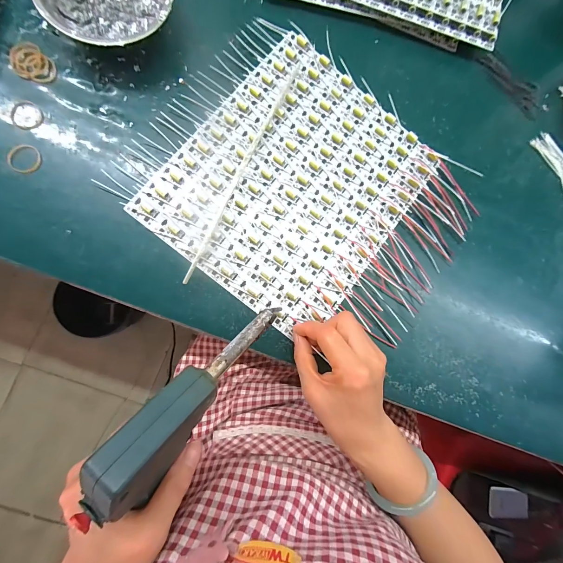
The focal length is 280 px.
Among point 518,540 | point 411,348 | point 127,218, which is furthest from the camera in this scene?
point 518,540

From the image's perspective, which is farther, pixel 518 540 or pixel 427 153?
pixel 518 540

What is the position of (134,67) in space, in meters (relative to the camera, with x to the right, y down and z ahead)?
(-0.160, -0.233, 0.307)

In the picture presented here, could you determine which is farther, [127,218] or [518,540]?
[518,540]

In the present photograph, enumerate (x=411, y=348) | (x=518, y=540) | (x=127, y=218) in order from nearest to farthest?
1. (x=127, y=218)
2. (x=411, y=348)
3. (x=518, y=540)

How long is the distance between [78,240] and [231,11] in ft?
1.029

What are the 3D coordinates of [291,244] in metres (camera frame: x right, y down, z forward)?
(0.010, -0.040, 0.308)

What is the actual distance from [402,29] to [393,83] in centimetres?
7.5

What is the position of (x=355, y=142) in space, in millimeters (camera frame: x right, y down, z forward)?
(88, -165, 335)

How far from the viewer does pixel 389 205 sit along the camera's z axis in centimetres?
33.5

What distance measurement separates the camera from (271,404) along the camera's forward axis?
347 millimetres

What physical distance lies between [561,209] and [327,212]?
323mm

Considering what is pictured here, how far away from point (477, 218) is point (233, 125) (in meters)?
0.314

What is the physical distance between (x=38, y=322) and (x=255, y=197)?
1.037 m

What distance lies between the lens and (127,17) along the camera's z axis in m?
0.304

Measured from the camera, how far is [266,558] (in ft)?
0.578

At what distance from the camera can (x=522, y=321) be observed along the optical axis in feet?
1.143

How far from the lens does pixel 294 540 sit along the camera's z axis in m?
0.202

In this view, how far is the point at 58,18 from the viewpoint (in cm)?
27.6

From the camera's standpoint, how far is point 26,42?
0.292 m

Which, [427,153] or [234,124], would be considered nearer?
[234,124]

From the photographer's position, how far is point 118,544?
17.3 centimetres

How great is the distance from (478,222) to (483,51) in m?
0.230
